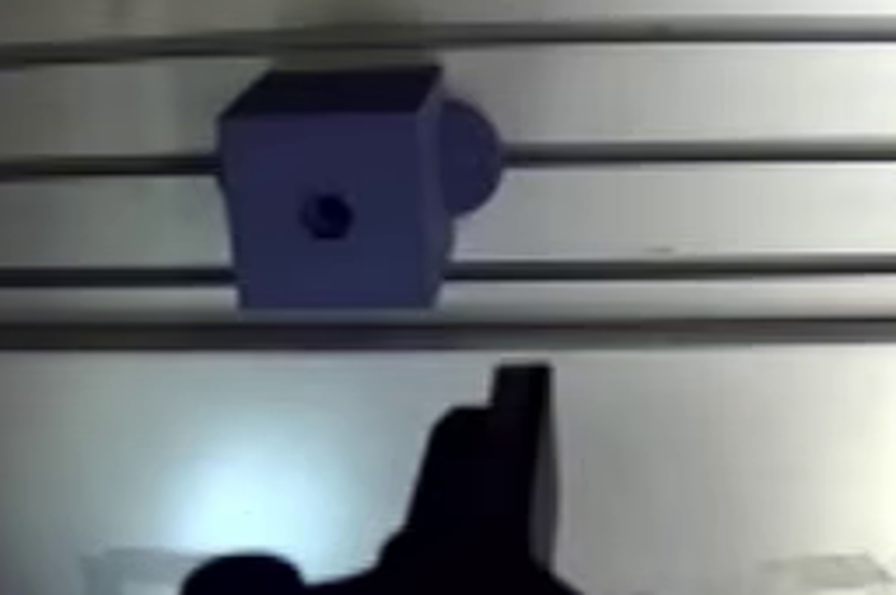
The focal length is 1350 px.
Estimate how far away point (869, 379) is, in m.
0.564
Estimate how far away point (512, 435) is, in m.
0.145
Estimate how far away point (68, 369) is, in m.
0.555
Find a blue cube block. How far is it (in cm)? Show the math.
Position in the image: (358, 159)
Edges: (356, 72), (363, 307)
Span in pixels = √((363 − 356)² + (307 − 72)²) = 235 px
Physical span ≈ 8.9 cm
Depth = focal length × physical span / span in pixels = 1350 × 8.9 / 235 = 51.1 cm
